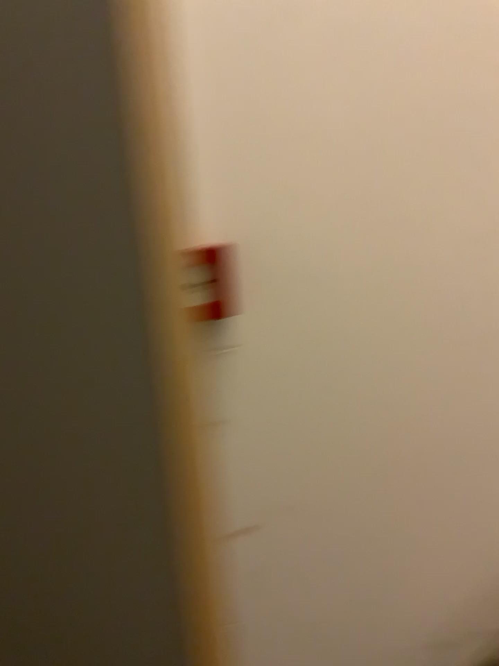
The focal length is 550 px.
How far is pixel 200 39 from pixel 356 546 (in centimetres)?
69

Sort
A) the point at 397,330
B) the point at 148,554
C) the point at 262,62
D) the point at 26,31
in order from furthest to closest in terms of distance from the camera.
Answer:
the point at 397,330
the point at 262,62
the point at 148,554
the point at 26,31

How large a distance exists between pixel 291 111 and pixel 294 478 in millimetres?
474

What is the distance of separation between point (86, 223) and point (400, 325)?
586mm

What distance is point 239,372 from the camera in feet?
2.35

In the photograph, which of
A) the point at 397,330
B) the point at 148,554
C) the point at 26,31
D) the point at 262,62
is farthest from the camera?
the point at 397,330

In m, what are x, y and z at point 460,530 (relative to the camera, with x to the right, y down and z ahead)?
(0.31, 0.30, 0.80)

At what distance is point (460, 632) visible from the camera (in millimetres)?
828

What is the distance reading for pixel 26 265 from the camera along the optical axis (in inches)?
8.9

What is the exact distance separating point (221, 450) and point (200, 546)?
50 cm

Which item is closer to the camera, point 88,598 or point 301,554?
point 88,598

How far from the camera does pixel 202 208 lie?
68 cm

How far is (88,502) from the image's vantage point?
24cm

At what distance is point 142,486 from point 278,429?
52 centimetres

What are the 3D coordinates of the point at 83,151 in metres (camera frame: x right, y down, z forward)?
(-0.06, -0.07, 0.21)

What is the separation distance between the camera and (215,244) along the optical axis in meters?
0.68

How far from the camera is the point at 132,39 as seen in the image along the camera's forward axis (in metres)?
0.20

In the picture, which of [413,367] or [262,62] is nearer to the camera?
[262,62]

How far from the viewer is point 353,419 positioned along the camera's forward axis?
75cm

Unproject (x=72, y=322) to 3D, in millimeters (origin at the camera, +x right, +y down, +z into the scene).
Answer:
(-71, -1, 224)

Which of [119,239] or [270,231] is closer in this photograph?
[119,239]

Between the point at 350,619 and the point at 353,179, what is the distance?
0.62 meters

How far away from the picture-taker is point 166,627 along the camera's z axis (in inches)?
9.7
